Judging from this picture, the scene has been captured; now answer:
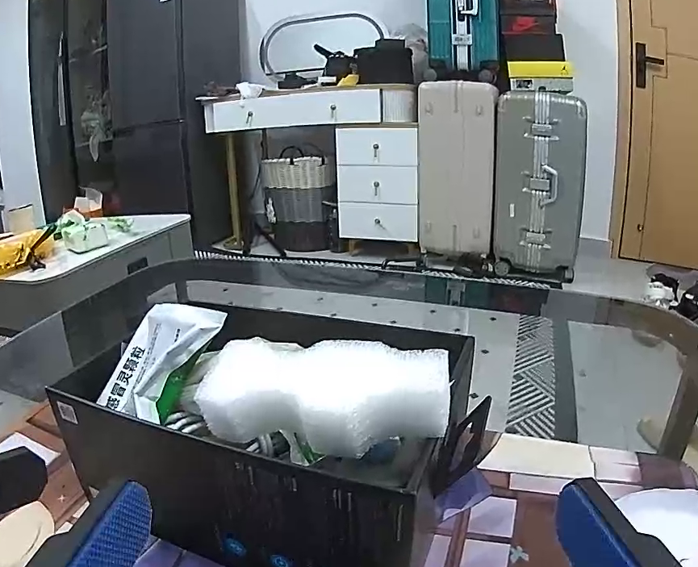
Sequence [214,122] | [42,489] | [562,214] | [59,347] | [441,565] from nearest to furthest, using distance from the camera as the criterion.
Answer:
[42,489] < [441,565] < [59,347] < [562,214] < [214,122]

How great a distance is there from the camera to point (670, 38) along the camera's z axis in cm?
173.2

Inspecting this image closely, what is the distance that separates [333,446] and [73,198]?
3090 mm

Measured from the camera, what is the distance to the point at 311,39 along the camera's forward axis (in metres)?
2.244

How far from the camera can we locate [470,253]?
1973 millimetres

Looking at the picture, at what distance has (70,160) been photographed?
2.605m

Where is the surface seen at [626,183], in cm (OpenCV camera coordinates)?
(130.3, -51.0, 205.7)

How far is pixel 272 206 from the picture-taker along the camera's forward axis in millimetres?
2333

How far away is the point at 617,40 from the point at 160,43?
2.120 m

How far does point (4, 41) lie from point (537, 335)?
139.65 inches

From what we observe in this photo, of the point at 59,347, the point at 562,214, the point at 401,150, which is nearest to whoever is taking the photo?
the point at 59,347

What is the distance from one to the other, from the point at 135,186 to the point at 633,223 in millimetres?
2497

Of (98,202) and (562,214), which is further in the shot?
(98,202)

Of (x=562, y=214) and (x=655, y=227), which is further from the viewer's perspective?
(x=655, y=227)

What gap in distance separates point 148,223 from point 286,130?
4.184 feet

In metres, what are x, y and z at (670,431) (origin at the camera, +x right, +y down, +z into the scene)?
(0.244, 0.104, 0.305)

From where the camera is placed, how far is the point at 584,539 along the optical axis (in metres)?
0.082

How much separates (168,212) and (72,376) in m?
2.318

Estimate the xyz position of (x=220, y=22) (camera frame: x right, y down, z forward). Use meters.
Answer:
(-0.653, -1.367, 2.246)

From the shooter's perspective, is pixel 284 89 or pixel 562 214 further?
pixel 284 89

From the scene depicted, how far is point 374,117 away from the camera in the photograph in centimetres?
192.3

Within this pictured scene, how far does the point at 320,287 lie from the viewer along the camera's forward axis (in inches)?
23.86

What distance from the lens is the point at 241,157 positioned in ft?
7.947
